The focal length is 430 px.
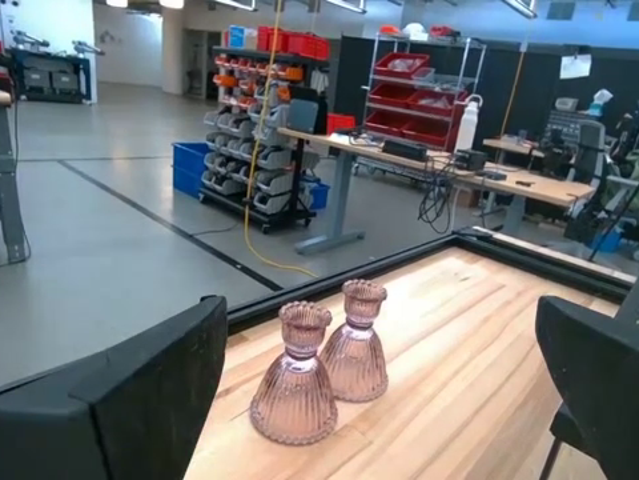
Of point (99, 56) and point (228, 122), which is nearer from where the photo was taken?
point (228, 122)

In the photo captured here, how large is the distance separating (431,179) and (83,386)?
241.1cm

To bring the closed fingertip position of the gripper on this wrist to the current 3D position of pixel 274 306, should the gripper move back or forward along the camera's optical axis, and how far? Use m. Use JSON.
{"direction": "forward", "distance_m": 0.369}

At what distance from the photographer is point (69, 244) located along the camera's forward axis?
2660 mm

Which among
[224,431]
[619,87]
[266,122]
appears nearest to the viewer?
[224,431]

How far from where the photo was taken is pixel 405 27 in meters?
5.088

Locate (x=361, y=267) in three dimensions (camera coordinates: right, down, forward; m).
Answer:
(0.060, 0.038, 0.605)

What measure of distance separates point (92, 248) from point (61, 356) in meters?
1.075

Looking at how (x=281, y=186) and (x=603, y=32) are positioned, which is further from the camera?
(x=603, y=32)

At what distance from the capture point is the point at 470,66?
471.5cm

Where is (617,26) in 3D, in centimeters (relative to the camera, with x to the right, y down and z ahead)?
(297.2, -213.7, 408.9)

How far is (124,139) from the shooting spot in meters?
5.240

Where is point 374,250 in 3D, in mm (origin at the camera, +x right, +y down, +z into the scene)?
(416, 75, 3199)

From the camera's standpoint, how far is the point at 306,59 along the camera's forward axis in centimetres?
286.9

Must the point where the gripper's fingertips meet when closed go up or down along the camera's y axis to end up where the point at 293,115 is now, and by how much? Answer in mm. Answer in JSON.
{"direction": "up", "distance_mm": 831}

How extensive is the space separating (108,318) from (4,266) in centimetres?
80.1

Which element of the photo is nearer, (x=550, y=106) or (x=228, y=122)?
(x=228, y=122)

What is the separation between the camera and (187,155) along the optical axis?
3785mm

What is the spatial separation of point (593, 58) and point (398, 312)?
4.692 metres

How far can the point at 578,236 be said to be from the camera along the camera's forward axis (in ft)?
7.653

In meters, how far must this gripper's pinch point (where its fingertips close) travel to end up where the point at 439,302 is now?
0.481

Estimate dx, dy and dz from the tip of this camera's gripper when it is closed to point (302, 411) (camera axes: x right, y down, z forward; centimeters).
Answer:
(-2.9, 10.7, 21.1)

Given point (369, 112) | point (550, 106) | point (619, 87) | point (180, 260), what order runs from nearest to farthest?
point (180, 260), point (619, 87), point (550, 106), point (369, 112)

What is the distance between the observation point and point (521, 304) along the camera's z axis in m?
0.584

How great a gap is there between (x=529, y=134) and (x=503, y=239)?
418.4 centimetres

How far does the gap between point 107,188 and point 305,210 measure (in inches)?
67.20

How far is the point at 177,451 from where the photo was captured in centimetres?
8.3
